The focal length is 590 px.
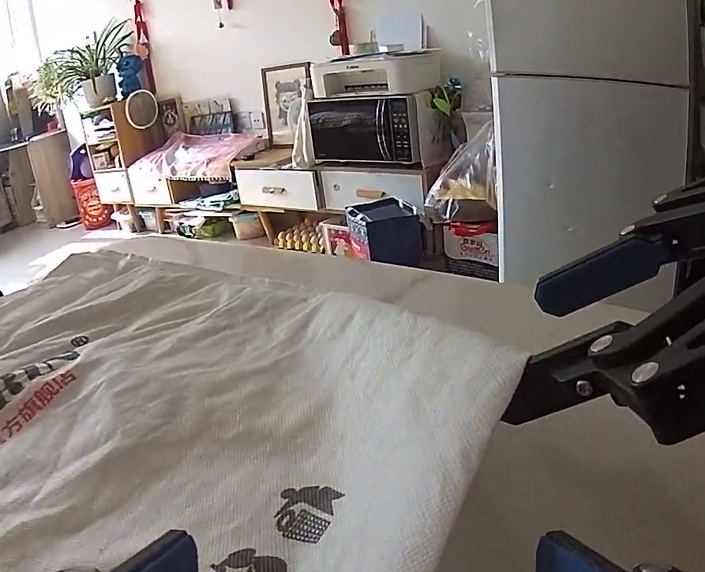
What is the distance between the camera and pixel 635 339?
0.456ft

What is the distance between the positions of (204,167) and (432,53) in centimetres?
126.1

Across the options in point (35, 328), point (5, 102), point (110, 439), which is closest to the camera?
point (110, 439)

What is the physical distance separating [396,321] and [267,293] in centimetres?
10.5

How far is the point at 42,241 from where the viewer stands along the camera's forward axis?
3.763 metres

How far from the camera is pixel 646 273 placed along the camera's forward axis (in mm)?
211

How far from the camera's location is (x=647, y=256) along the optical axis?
0.207 m

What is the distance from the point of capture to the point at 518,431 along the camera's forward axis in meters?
0.224

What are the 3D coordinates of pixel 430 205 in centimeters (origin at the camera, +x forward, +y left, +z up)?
(199.8, -26.4, 28.0)

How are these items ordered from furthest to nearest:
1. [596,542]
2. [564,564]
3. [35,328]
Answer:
[35,328] > [596,542] > [564,564]

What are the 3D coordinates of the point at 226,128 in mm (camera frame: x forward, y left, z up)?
(3039, 669, 860)

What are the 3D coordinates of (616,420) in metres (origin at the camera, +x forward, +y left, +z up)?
(0.221, -0.110, -0.053)

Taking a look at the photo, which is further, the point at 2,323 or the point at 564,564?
the point at 2,323

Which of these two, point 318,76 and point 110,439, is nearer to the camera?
point 110,439

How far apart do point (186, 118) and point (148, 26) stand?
0.640m

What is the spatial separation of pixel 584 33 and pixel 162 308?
137.8cm

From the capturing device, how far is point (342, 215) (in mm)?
2469

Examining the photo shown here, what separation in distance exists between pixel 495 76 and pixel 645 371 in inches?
61.83

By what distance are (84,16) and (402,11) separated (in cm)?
241.2

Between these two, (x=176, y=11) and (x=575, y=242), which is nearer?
(x=575, y=242)

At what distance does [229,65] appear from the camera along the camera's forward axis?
112.23 inches

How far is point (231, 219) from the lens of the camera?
287.2cm

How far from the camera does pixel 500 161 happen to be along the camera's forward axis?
1.638m
